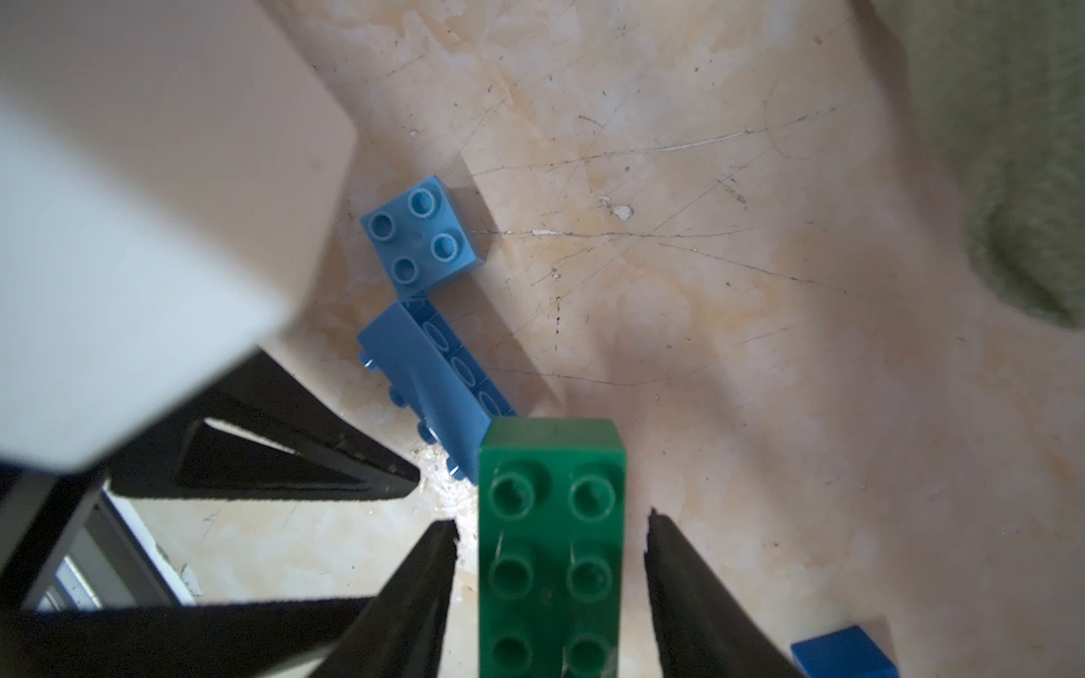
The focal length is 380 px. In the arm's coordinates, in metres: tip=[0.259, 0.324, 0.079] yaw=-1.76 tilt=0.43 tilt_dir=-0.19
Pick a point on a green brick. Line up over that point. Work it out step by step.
Green brick: pixel (551, 464)
Going straight down, the gripper lands at: (548, 551)
Error right in the image ≈ 0.001 m
Error up in the image ≈ 0.024 m
Image right, in the arm's axes = (cos(yaw), sin(yaw)) = (cos(-1.76), sin(-1.76)) = (-0.188, -0.982)
Image up, in the arm's axes = (-sin(yaw), cos(yaw)) = (0.982, -0.188)
Move = error right · image right + error up · image up = 0.001 · (-0.188, -0.982) + 0.024 · (0.982, -0.188) = (0.023, -0.005) m
Target = tip + move = (0.259, 0.324) + (0.023, -0.005) = (0.282, 0.319) m
Length of the move = √(0.023² + (-0.005)²) = 0.024 m
Lined up to begin with (within 0.02 m)? 0.024 ≥ 0.02, so no
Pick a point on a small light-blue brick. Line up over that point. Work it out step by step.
Small light-blue brick: pixel (416, 231)
Going straight down, the gripper lands at: (548, 551)
Error right in the image ≈ -0.049 m
Error up in the image ≈ 0.083 m
Image right, in the arm's axes = (cos(yaw), sin(yaw)) = (cos(-1.76), sin(-1.76)) = (-0.188, -0.982)
Image up, in the arm's axes = (-sin(yaw), cos(yaw)) = (0.982, -0.188)
Move = error right · image right + error up · image up = -0.049 · (-0.188, -0.982) + 0.083 · (0.982, -0.188) = (0.091, 0.033) m
Target = tip + move = (0.259, 0.324) + (0.091, 0.033) = (0.350, 0.357) m
Length of the move = √(0.091² + 0.033²) = 0.097 m
Lined up to begin with (within 0.02 m)? 0.097 ≥ 0.02, so no
